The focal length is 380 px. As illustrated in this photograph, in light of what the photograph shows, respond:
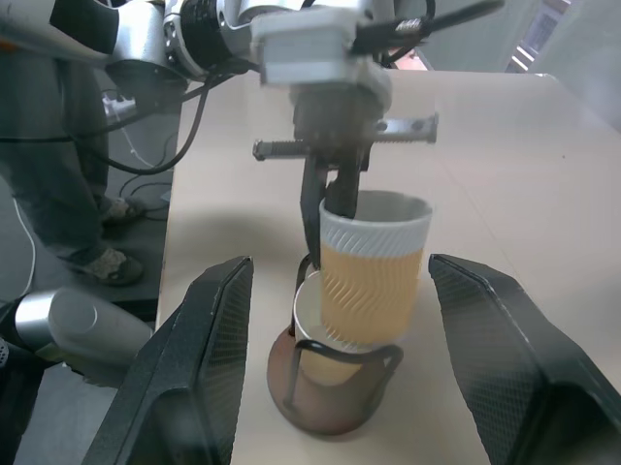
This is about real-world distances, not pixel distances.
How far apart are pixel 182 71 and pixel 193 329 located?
0.28m

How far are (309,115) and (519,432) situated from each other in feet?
0.57

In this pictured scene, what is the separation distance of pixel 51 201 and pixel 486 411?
106.2 cm

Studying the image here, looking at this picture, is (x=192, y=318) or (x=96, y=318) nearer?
(x=192, y=318)

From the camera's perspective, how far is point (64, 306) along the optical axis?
1.438 ft

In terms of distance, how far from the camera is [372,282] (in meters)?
0.21

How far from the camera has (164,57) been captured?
0.29m

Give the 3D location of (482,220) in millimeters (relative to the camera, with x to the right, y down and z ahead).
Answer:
(222, -15, 478)

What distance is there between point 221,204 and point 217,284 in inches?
15.07

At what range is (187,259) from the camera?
1.287ft

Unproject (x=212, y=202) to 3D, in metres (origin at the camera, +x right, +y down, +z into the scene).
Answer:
(-0.109, -0.035, 0.451)

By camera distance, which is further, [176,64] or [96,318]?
[96,318]

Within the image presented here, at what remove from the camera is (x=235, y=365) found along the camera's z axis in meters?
0.08

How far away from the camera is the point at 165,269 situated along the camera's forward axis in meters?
0.38

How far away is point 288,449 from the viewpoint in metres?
0.29

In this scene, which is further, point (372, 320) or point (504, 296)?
point (372, 320)

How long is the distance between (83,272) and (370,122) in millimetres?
1183

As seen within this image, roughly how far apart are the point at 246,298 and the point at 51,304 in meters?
0.43

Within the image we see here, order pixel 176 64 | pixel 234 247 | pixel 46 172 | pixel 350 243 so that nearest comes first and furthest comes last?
pixel 350 243
pixel 176 64
pixel 234 247
pixel 46 172

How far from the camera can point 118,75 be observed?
11.48 inches

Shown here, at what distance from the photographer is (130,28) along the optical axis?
11.00 inches

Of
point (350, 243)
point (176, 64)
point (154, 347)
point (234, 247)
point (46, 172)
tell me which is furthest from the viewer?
point (46, 172)

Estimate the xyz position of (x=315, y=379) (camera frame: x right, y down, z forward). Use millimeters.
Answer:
(8, 118, 307)
